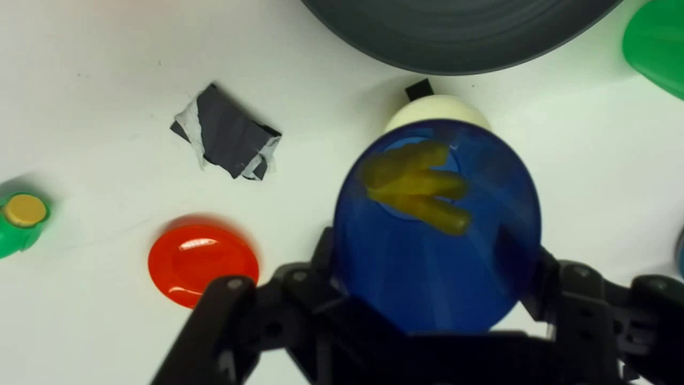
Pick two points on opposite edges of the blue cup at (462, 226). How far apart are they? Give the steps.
Real size ~ 7.5 cm
Endpoints: (333, 225), (540, 227)
Apparent size = sqrt((540 - 333)**2 + (227 - 225)**2) = 207 px
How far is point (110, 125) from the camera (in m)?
0.301
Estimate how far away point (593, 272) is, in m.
0.119
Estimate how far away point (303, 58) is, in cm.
27.9
